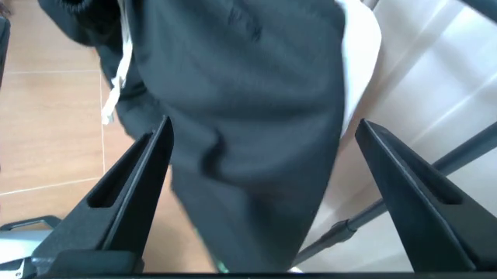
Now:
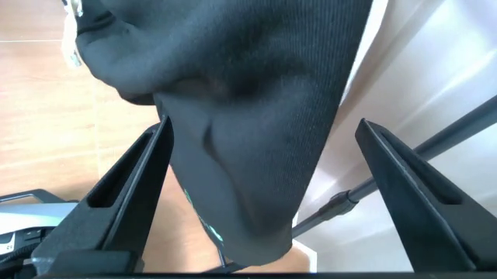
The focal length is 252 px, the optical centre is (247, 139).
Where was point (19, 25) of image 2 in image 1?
[36, 57]
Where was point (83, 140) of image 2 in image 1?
[91, 167]
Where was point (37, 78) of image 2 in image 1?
[50, 107]
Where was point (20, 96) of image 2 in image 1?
[33, 124]
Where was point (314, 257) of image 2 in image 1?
out of view
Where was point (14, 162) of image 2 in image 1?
[24, 188]
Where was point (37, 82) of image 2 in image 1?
[50, 110]
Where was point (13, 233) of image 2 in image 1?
[23, 260]
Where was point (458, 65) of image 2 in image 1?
[444, 103]
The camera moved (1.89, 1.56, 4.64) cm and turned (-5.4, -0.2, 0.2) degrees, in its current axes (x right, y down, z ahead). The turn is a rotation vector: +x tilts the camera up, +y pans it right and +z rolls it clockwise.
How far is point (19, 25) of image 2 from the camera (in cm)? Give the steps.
Match in image 1: (36, 57)
Lens distortion: too large to triangulate
Depth by eye: about 136.1 cm
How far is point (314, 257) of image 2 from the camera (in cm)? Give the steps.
Match in image 1: out of view, so can't triangulate
Depth by eye: about 111.2 cm
